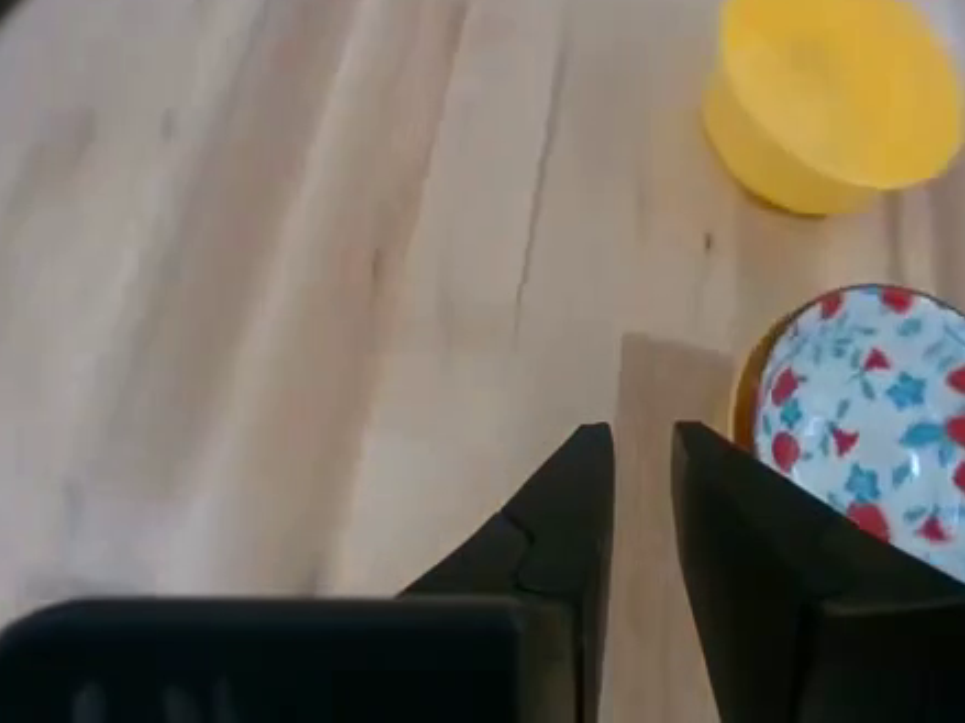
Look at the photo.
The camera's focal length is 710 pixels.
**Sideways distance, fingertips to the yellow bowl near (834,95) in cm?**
11.3 centimeters right

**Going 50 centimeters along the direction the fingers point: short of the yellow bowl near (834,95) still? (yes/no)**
no

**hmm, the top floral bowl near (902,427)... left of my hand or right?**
right

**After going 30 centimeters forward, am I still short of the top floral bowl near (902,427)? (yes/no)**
no

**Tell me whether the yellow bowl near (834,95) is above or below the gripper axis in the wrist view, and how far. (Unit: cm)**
4.7 centimeters up

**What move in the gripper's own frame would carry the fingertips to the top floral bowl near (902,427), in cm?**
11.4 centimeters right, 7.4 centimeters down and 15.3 centimeters forward

